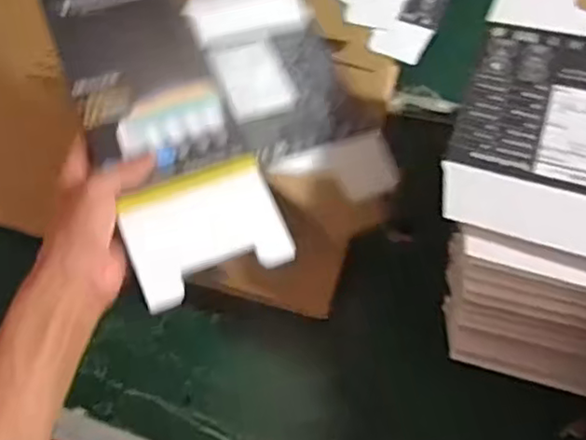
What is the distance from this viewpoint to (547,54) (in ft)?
1.532

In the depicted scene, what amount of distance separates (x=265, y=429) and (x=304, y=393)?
38 mm

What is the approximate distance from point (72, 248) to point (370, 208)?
236mm

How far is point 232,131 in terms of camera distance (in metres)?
0.507

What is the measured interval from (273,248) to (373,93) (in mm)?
233

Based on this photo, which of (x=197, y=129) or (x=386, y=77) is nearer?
(x=197, y=129)

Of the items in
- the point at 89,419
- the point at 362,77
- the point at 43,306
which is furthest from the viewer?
the point at 362,77

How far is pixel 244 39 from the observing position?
1.766 feet

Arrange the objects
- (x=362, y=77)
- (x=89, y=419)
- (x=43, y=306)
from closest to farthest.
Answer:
(x=43, y=306)
(x=89, y=419)
(x=362, y=77)

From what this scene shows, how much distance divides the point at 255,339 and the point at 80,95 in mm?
241

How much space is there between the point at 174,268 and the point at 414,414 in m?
0.204

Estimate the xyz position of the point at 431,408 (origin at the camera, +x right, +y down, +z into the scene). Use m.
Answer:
(0.098, 0.134, 0.487)

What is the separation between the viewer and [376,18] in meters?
0.658

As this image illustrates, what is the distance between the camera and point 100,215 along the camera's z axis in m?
0.435

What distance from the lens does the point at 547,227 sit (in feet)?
1.393

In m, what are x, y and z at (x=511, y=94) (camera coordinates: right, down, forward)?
(0.157, -0.093, 0.462)

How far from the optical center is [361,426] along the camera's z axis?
1.572 feet

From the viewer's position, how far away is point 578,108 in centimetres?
44.8

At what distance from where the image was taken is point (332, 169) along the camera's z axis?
0.514m

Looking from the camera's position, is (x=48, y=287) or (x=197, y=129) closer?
(x=48, y=287)

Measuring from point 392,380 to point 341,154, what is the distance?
17.9cm

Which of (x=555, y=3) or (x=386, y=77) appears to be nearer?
(x=555, y=3)

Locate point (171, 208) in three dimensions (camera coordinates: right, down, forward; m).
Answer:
(-0.094, -0.010, 0.470)
